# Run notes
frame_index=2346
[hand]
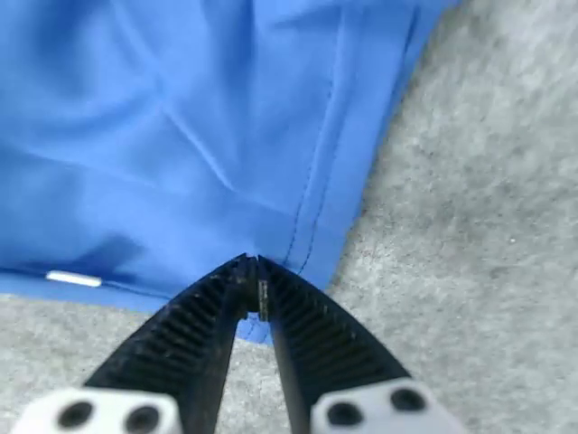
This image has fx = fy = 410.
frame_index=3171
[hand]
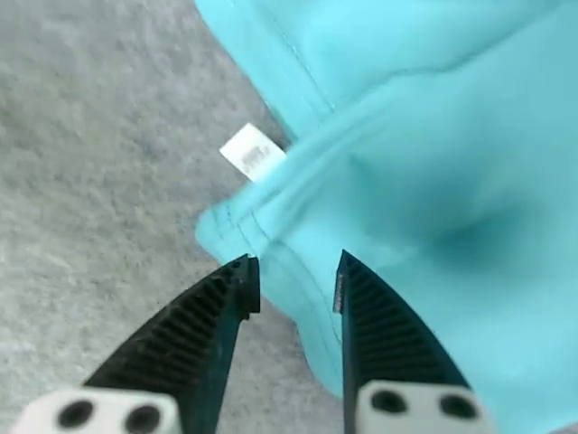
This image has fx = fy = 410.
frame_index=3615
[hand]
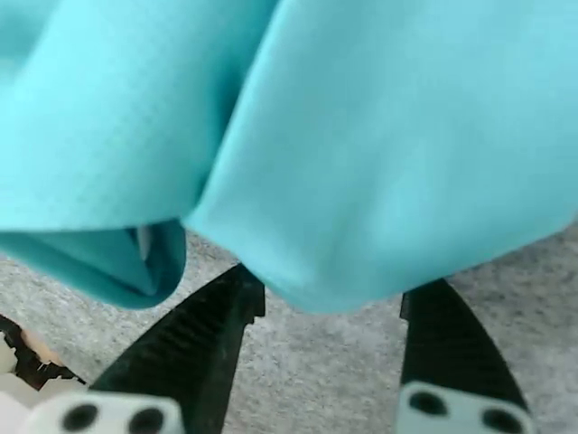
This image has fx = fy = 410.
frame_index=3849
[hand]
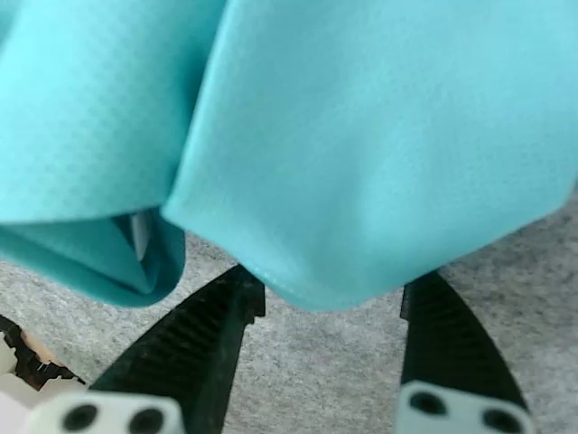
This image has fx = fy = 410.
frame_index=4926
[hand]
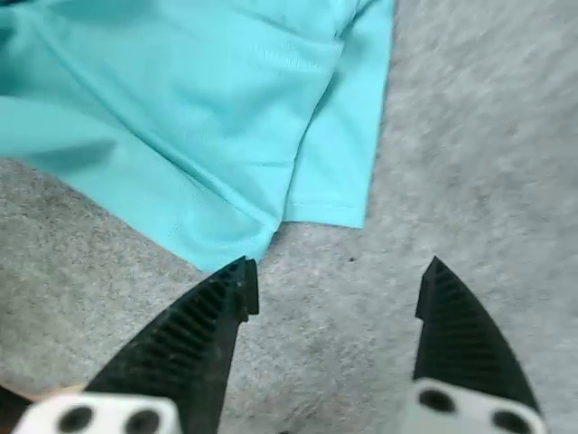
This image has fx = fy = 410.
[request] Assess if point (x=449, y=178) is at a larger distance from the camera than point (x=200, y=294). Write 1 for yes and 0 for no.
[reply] 1
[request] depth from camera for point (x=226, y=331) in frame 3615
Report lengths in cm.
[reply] 9.8 centimeters
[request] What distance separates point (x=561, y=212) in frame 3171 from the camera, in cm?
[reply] 15.0 centimeters
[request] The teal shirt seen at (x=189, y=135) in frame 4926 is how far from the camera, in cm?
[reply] 21.0 centimeters
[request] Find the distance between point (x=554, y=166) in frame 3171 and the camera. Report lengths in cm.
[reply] 14.5 centimeters
